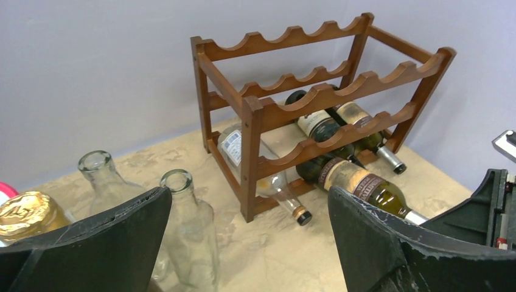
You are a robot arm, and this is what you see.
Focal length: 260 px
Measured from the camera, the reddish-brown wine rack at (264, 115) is 34.0 cm away.
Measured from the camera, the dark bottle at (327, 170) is 48.7 cm away.
